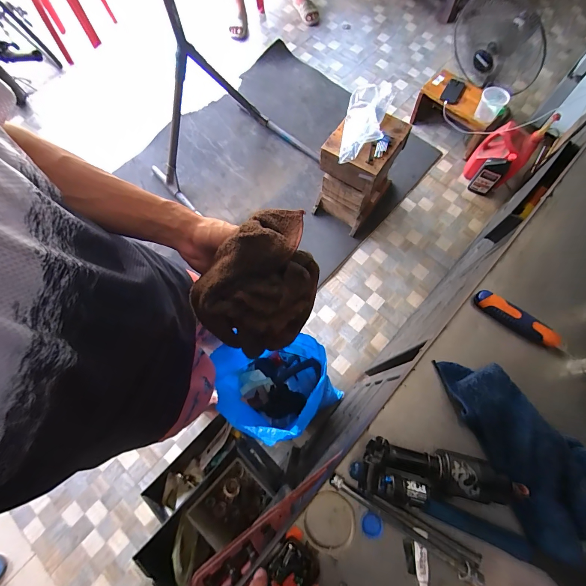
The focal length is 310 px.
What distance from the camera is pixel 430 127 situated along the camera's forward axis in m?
1.86

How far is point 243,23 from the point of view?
7.037 feet

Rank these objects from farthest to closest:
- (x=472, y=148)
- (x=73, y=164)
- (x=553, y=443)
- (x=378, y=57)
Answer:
(x=378, y=57) → (x=472, y=148) → (x=553, y=443) → (x=73, y=164)

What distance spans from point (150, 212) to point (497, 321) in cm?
58.9

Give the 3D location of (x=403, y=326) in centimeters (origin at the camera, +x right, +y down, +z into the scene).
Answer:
(50.2, 15.2, 142.6)

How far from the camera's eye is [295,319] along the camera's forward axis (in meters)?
0.44

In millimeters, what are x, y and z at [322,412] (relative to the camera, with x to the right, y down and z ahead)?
(124, 497, 1306)

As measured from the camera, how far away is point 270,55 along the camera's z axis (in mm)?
2148

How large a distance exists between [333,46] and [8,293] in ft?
8.19

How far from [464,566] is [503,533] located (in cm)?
7.4

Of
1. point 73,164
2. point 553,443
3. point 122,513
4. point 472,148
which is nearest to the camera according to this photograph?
point 73,164

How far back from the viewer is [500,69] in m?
1.72

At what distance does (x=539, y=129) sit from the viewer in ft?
4.53

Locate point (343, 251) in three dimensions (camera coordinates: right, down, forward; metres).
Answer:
(0.261, -0.214, 1.629)

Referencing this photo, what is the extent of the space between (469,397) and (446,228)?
1409 millimetres

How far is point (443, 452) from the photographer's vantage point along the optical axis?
18.15 inches

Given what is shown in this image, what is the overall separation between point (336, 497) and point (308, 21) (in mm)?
2637

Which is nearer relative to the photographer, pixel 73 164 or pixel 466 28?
pixel 73 164

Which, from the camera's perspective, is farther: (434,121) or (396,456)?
(434,121)

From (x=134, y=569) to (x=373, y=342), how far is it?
51.06 inches

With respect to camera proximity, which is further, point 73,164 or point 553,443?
point 553,443

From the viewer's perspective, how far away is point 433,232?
5.401ft

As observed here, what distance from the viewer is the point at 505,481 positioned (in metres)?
0.45
